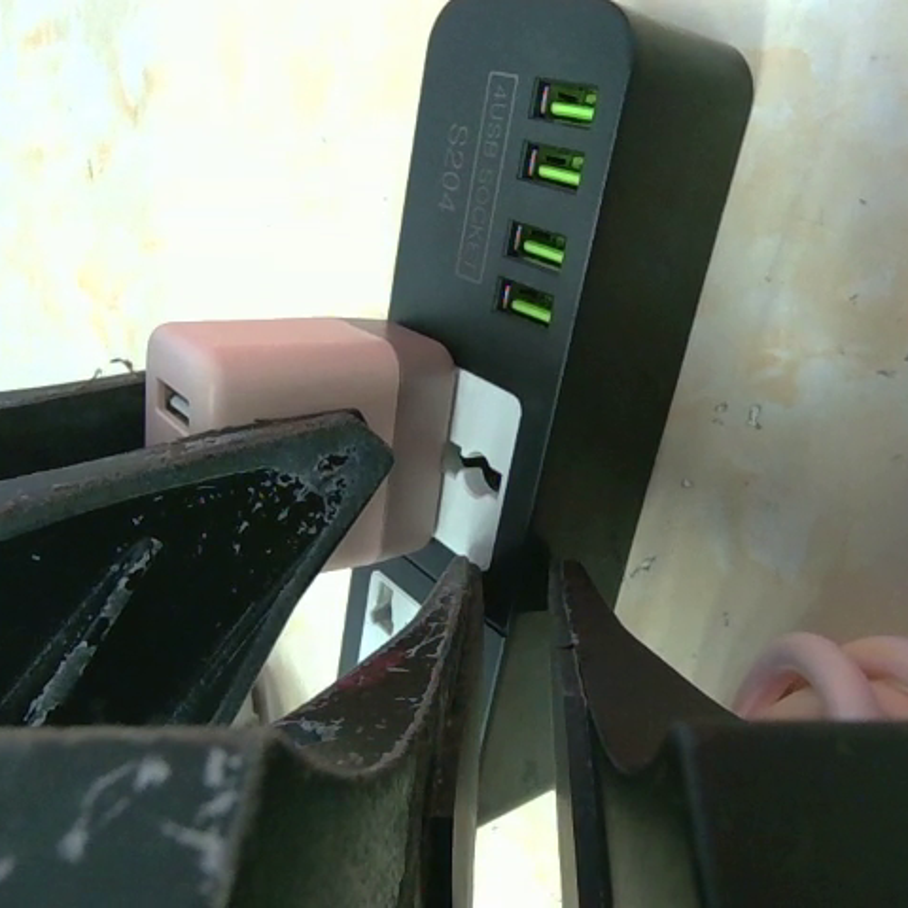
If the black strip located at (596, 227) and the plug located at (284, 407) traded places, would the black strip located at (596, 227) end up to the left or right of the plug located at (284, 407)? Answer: left
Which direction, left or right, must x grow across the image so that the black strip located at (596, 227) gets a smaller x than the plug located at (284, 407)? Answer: left
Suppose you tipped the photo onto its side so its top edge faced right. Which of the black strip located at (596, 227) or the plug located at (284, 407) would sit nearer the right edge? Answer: the black strip
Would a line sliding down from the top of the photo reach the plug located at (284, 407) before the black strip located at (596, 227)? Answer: no
